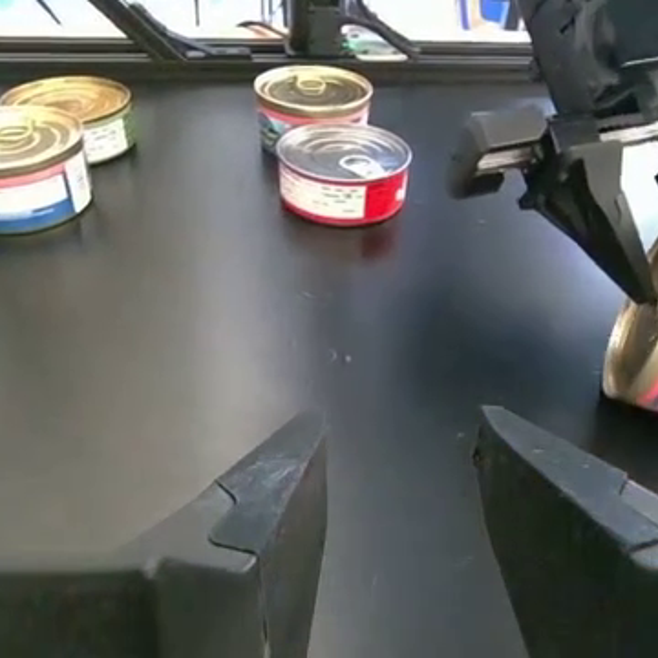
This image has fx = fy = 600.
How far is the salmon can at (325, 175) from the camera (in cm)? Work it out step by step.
Real size ≈ 8.0 cm
Edges: (280, 175), (408, 175)
Size in the image = 408 − 280 = 128 px
Depth = focal length × real size / size in the image = 600 × 8.0 / 128 = 37.5 cm
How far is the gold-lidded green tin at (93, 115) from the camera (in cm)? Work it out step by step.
Real size ≈ 8.5 cm
Edges: (40, 81), (134, 142)
Size in the image = √((134 − 40)² + (142 − 81)²) = 112 px
Depth = focal length × real size / size in the image = 600 × 8.5 / 112 = 45.5 cm
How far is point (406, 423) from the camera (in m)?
0.26
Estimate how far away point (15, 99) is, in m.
0.41
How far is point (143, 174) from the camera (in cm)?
41.5
